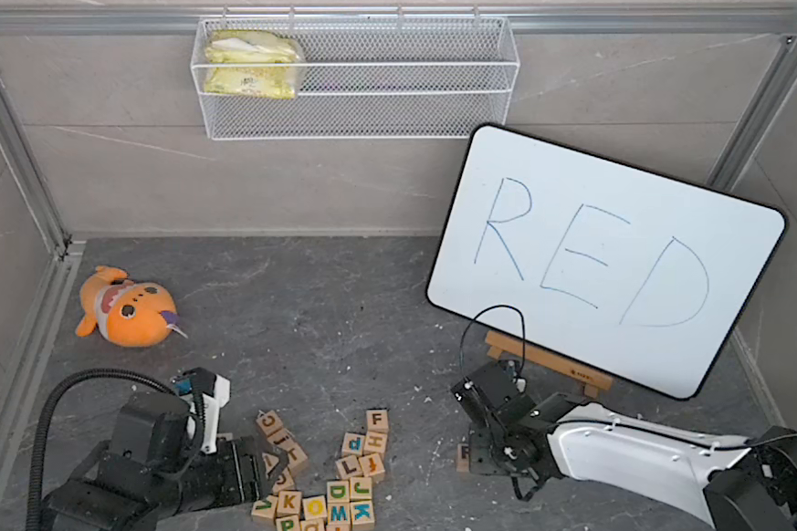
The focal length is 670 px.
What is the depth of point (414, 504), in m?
0.910
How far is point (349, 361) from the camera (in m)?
1.062
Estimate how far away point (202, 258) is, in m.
1.210
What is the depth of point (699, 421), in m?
0.994
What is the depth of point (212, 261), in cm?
120.1
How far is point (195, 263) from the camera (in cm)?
119.8
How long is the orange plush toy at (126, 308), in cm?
15.9
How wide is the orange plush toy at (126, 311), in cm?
10.7
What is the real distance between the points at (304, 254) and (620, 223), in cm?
54.2
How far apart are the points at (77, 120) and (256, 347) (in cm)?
47.3
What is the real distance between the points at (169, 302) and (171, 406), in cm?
48.6
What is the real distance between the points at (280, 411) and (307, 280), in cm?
26.5
